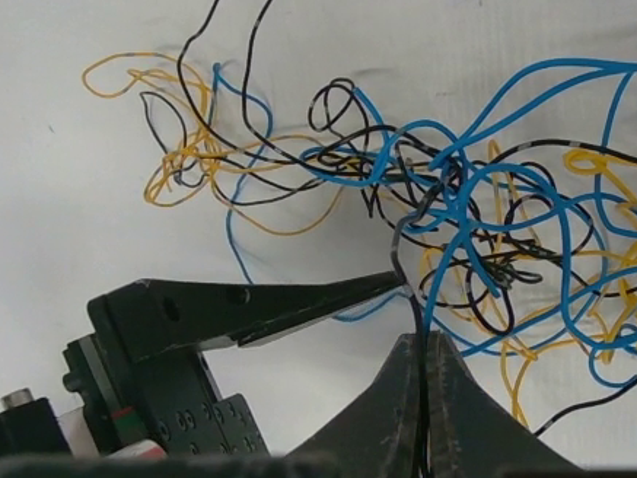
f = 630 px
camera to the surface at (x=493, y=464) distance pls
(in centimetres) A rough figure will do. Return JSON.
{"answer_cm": 7}
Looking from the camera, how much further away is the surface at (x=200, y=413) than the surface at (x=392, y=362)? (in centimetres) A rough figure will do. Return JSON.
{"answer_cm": 10}
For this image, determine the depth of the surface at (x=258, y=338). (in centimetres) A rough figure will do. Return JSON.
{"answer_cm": 23}
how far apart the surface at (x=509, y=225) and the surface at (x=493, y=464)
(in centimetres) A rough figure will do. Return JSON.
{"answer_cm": 19}
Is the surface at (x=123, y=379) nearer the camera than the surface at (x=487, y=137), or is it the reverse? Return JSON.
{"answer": "surface at (x=123, y=379)"}
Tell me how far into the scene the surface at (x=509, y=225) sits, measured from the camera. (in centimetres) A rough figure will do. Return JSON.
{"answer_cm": 25}
